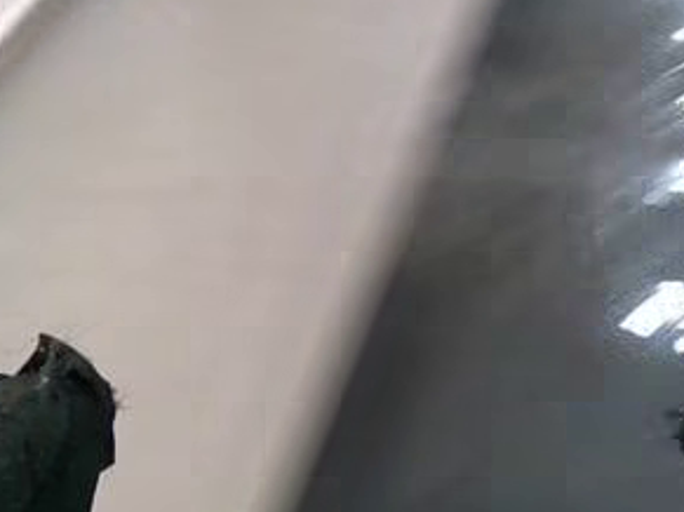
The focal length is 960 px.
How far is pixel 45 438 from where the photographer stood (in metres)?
0.084

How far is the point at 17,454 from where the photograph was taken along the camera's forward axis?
7.9cm

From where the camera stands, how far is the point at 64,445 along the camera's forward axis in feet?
0.290

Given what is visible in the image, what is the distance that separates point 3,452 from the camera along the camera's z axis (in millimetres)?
77

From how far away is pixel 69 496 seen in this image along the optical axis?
89 mm

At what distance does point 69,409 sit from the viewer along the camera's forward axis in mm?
91
